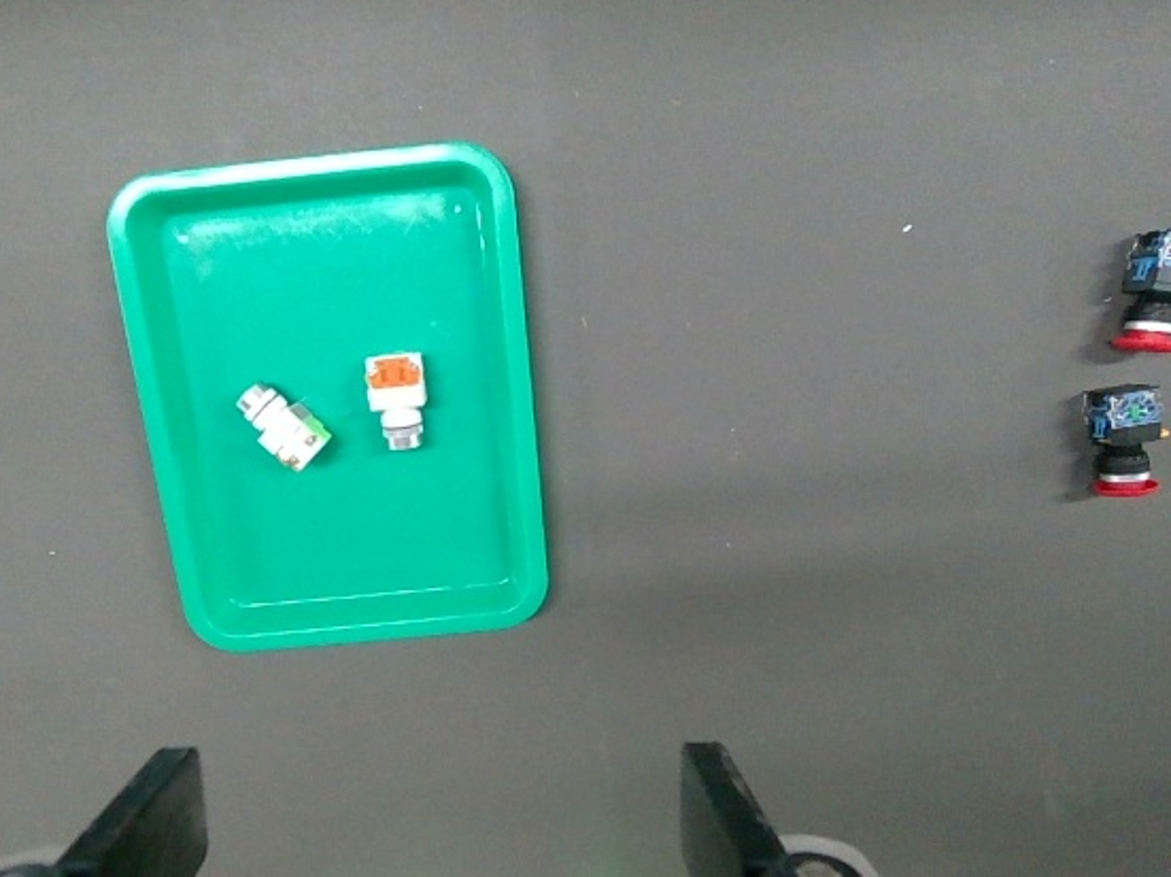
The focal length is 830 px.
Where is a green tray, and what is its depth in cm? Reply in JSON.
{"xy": [275, 272], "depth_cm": 56.1}
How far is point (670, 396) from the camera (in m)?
0.583
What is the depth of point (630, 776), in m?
0.658
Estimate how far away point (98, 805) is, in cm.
66.5
